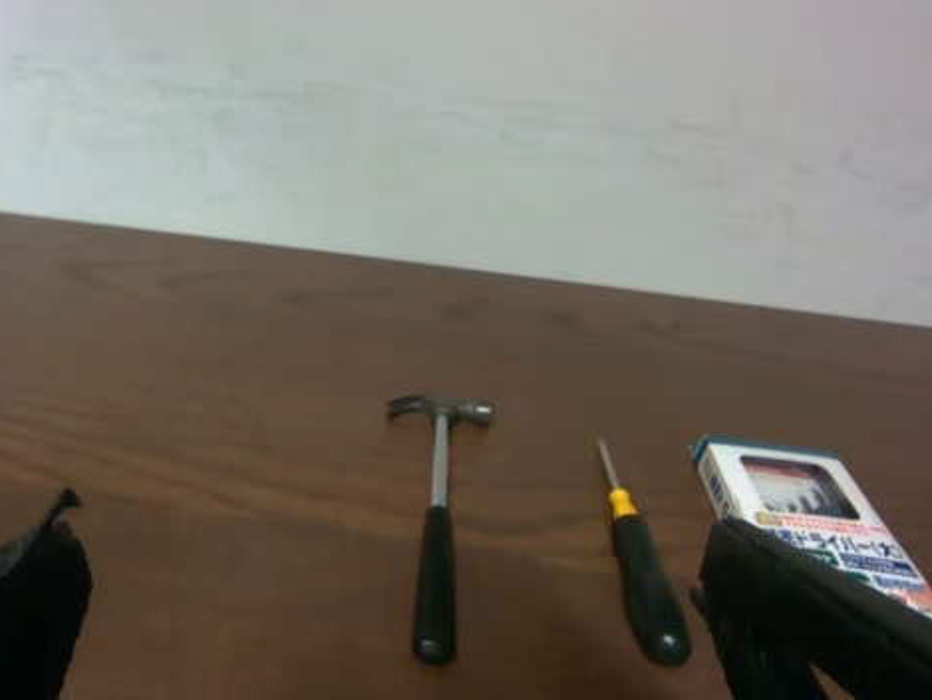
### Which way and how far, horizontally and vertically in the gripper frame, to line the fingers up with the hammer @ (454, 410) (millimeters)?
Move the gripper 40 mm right and 140 mm down.

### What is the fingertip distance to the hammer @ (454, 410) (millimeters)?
Looks like 318 mm.

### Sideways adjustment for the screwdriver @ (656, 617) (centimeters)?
Something like 11.7 cm right.

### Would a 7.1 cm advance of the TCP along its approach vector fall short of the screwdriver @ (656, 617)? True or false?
True.

